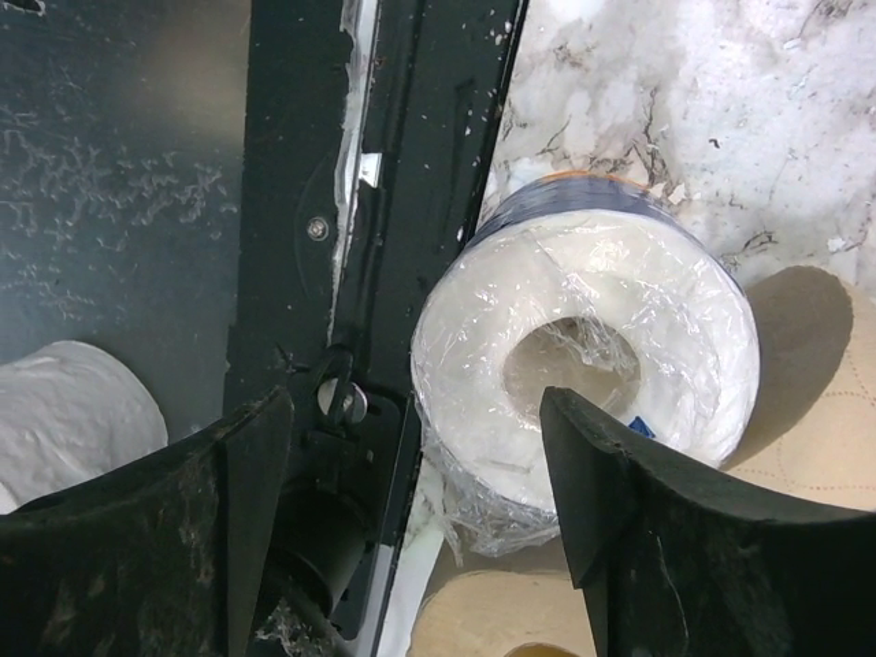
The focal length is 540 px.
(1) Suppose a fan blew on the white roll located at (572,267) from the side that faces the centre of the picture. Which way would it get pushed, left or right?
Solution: right
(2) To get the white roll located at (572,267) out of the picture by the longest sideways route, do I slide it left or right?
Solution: left
